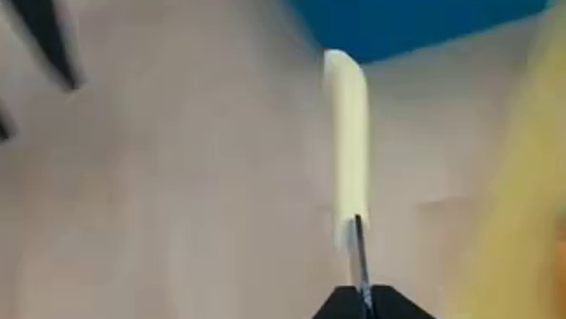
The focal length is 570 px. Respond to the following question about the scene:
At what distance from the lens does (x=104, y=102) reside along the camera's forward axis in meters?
0.308

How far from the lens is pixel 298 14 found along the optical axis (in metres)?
0.347

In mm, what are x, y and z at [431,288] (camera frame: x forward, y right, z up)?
(250, 68, -58)

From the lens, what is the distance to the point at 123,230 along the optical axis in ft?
0.864

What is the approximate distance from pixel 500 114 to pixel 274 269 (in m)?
0.156

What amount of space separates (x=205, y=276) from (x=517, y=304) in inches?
5.53

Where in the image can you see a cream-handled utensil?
(347, 130)

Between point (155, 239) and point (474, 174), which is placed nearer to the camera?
point (155, 239)

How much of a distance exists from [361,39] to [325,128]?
0.054 m

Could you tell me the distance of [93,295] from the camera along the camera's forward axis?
244 mm

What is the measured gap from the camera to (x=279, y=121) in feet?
0.995

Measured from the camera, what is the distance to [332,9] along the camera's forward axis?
11.73 inches

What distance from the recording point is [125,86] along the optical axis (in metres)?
0.315

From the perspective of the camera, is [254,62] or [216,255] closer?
[216,255]

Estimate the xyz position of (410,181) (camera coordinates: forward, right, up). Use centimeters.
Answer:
(28.4, 6.5, -1.1)

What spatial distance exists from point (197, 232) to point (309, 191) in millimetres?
58

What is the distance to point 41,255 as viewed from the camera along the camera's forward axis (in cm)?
25.5

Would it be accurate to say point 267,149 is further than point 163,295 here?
Yes
